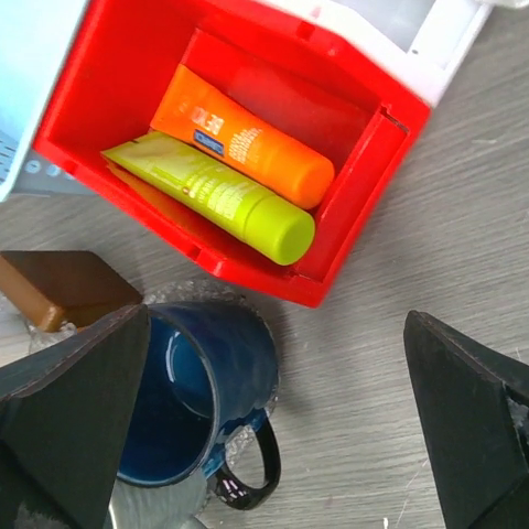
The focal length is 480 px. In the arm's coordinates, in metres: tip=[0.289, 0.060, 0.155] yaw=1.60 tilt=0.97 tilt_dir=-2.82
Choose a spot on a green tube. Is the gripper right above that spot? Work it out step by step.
Green tube: pixel (223, 195)
Where the gripper would land: (371, 301)
Error right in the image ≈ -0.061 m
Error up in the image ≈ 0.056 m
Image right, in the arm's axes = (cos(yaw), sin(yaw)) = (cos(1.60), sin(1.60)) = (-0.029, 1.000)
Image up, in the arm's axes = (-sin(yaw), cos(yaw)) = (-1.000, -0.029)
Move = error right * image right + error up * image up = -0.061 * (-0.029, 1.000) + 0.056 * (-1.000, -0.029) = (-0.054, -0.063) m
Target = tip + move = (0.289, 0.060) + (-0.054, -0.063) = (0.235, -0.003) m
Distance to move = sqrt((-0.054)^2 + (-0.063)^2) = 0.083 m
Lined up (within 0.02 m)? 0.083 >= 0.02, so no
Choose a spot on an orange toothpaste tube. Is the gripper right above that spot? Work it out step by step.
Orange toothpaste tube: pixel (200, 116)
Where the gripper would land: (371, 301)
Error right in the image ≈ -0.094 m
Error up in the image ≈ 0.110 m
Image right, in the arm's axes = (cos(yaw), sin(yaw)) = (cos(1.60), sin(1.60)) = (-0.029, 1.000)
Image up, in the arm's axes = (-sin(yaw), cos(yaw)) = (-1.000, -0.029)
Move = error right * image right + error up * image up = -0.094 * (-0.029, 1.000) + 0.110 * (-1.000, -0.029) = (-0.107, -0.097) m
Target = tip + move = (0.289, 0.060) + (-0.107, -0.097) = (0.182, -0.037) m
Distance to move = sqrt((-0.107)^2 + (-0.097)^2) = 0.144 m
Lined up (within 0.02 m)? 0.144 >= 0.02, so no
